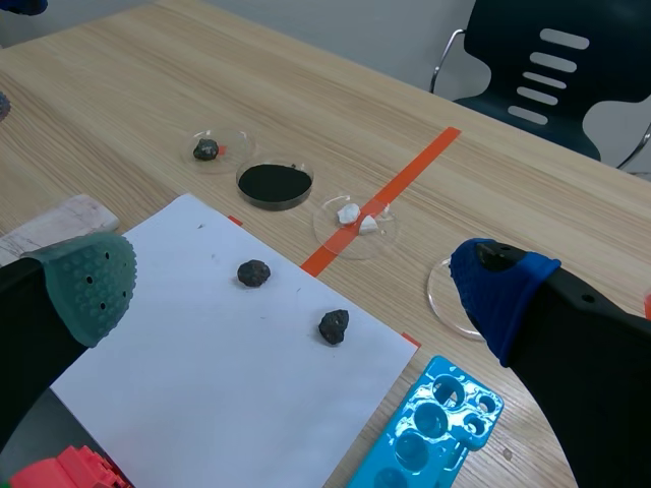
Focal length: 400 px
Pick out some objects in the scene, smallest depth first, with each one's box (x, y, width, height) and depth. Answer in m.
1. white paper sheet: [53, 195, 362, 293]; 0.324 m
2. dark rock: [318, 310, 31, 35]; 0.332 m
3. dark rock: [237, 260, 34, 28]; 0.364 m
4. clear petri dish: [426, 256, 59, 86]; 0.377 m
5. clear petri dish: [313, 195, 86, 64]; 0.412 m
6. white rock: [359, 216, 19, 19]; 0.417 m
7. white rock: [338, 203, 22, 22]; 0.422 m
8. clear petri dish: [236, 155, 78, 56]; 0.459 m
9. dark rock: [193, 138, 26, 23]; 0.474 m
10. clear petri dish: [181, 128, 73, 46]; 0.505 m
11. black chair: [430, 0, 221, 160]; 0.984 m

